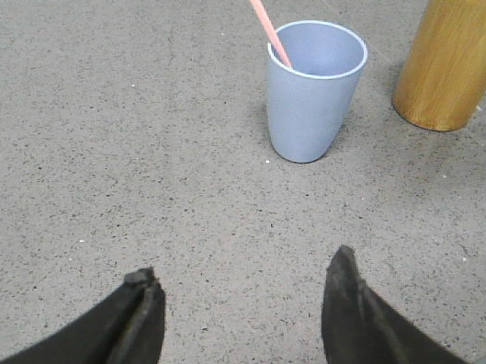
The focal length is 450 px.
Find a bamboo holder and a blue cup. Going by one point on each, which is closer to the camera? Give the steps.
Bamboo holder: at (465, 37), depth ≈ 38.1 cm
Blue cup: at (310, 96), depth ≈ 34.4 cm
Compare the depths: 34.4 < 38.1
Answer: blue cup
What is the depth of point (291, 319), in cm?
32.4
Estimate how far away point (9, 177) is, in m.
0.395
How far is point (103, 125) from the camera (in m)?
0.442
